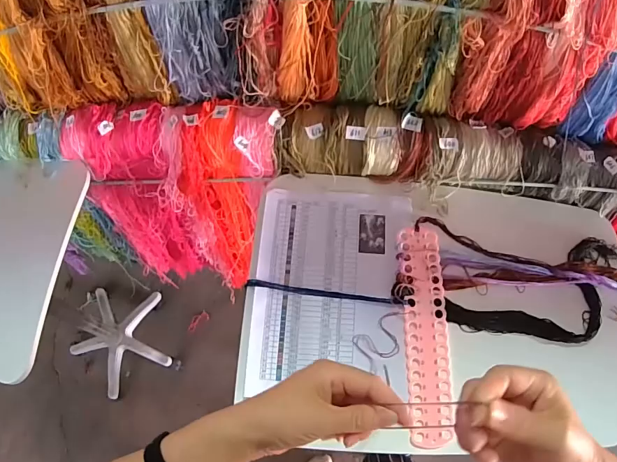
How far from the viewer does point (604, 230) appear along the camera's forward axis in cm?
61.0

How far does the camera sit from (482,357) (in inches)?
20.47

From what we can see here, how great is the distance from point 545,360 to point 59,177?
0.792 meters

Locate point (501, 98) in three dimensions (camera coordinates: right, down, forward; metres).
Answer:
(0.256, -0.188, 0.524)

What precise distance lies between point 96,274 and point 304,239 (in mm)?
1163

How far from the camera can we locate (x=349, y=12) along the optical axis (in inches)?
18.32

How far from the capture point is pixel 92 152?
2.050 feet

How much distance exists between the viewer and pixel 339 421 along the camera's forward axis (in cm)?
30.5

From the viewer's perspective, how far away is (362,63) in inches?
20.97

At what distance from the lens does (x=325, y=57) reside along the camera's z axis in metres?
0.528

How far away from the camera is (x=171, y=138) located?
0.614 metres

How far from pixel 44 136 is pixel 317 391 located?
61.8 centimetres

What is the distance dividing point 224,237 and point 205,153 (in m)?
0.233

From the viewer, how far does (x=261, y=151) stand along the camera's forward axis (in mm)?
610

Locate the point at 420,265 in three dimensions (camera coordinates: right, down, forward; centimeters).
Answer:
(15.1, 4.5, 57.0)

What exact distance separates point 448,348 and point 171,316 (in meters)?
1.117

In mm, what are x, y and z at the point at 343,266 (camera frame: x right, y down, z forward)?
(47, 48, 578)

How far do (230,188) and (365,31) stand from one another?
1.102 ft
